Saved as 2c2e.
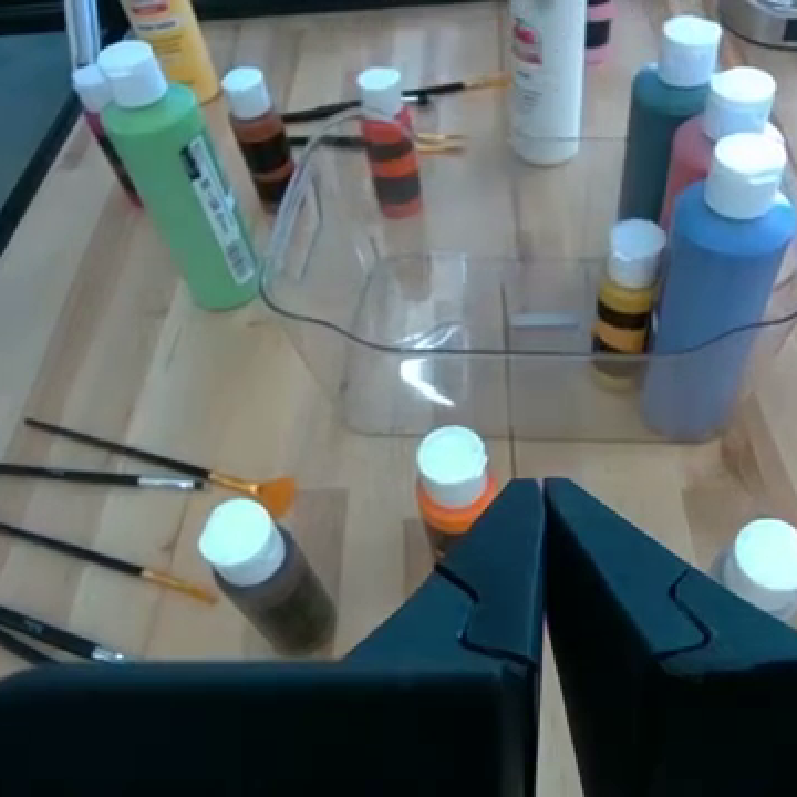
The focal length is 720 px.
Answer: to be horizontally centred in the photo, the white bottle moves left.
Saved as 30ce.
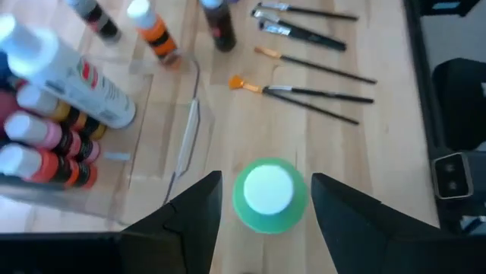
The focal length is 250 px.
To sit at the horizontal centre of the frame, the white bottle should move right.
